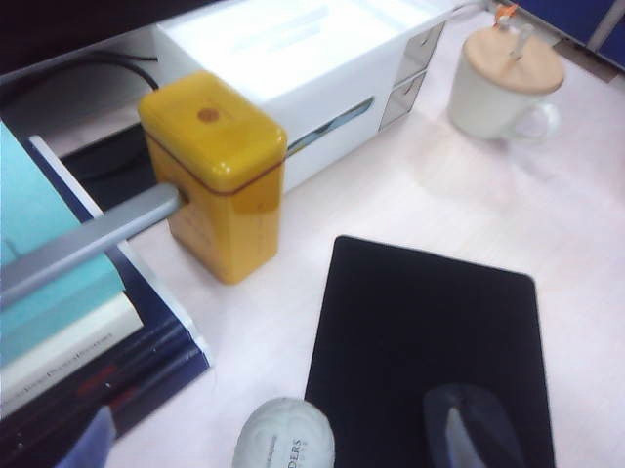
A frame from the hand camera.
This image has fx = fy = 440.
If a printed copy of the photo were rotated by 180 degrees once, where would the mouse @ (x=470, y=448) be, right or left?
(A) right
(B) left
B
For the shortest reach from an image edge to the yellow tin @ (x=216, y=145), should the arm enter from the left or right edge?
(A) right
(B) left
B
